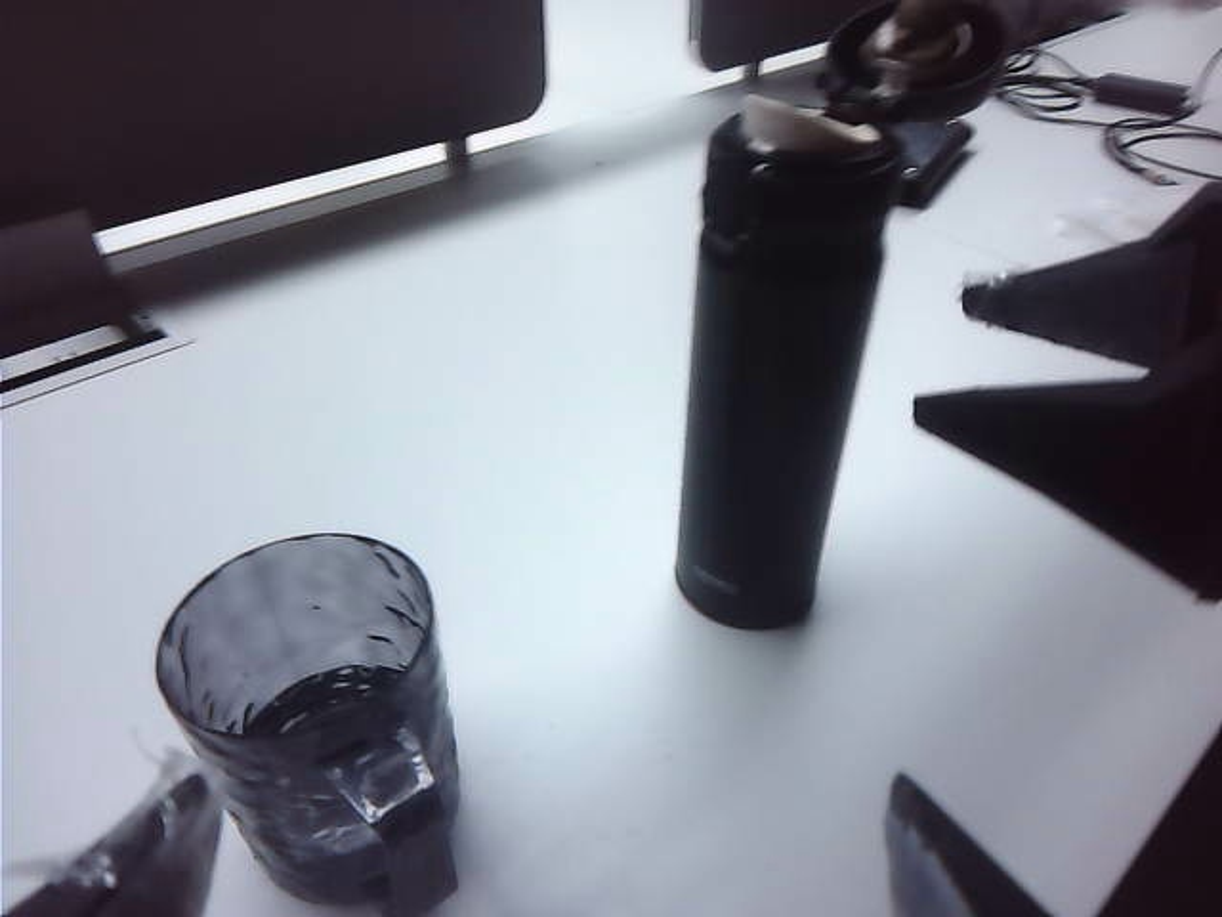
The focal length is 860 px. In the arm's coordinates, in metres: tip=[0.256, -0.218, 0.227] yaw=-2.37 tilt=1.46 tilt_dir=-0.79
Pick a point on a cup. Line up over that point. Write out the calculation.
Cup: pixel (298, 660)
Spot straight below the gripper: below the picture
Error right in the picture ≈ -0.116 m
Error up in the picture ≈ 0.156 m
Picture right, in the arm's axes = (cos(yaw), sin(yaw)) = (cos(-2.37), sin(-2.37)) = (-0.717, -0.697)
Picture up, in the arm's axes = (-sin(yaw), cos(yaw)) = (0.697, -0.717)
Move = error right × picture right + error up × picture up = -0.116 × (-0.717, -0.697) + 0.156 × (0.697, -0.717) = (0.192, -0.031) m
Goal = tip + move = (0.256, -0.218) + (0.192, -0.031) = (0.448, -0.249) m
Length of the move = √(0.192² + (-0.031)²) = 0.194 m
Already lined up (within 0.02 m)? 0.194 ≥ 0.02, so no
